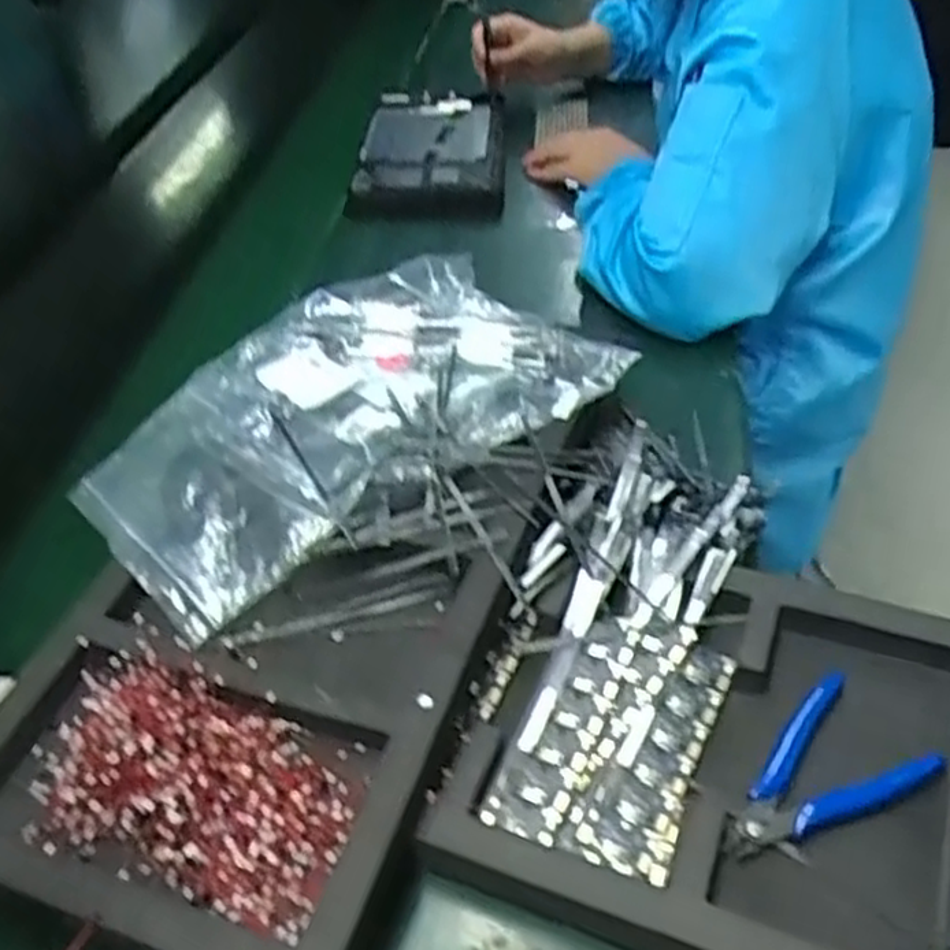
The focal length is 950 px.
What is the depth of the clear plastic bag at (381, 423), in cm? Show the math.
Edge pixels: (176, 631), (632, 351)
Physical size ≈ 36.0 cm
Apparent size = √((632 - 176)² + (631 - 351)²) = 535 px
Depth = focal length × physical size / apparent size = 950 × 36.0 / 535 = 63.9 cm
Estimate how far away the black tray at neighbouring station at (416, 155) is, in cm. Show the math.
Edge pixels: (357, 155), (504, 155)
Physical size ≈ 15.4 cm
Apparent size = 504 - 357 = 147 px
Depth = focal length × physical size / apparent size = 950 × 15.4 / 147 = 99.5 cm
